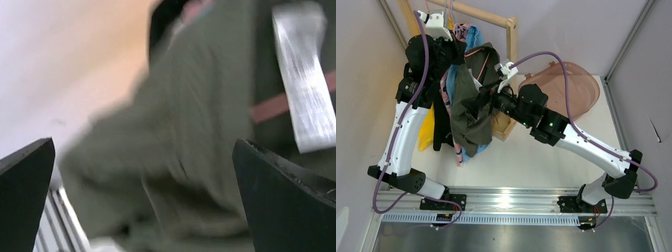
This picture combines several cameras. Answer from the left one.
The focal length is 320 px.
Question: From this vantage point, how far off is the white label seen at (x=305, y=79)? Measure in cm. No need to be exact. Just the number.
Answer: 23

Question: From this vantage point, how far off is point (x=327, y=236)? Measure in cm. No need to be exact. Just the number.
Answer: 8

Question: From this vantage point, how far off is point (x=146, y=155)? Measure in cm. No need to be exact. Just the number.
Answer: 22

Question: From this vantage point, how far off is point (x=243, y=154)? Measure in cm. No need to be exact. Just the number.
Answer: 14

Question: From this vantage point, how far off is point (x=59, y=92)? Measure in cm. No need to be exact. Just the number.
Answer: 65

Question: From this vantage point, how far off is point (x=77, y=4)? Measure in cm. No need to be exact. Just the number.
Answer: 58

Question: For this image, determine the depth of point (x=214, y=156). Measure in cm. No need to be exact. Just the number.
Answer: 21

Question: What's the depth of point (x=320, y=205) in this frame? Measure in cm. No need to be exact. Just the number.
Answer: 8

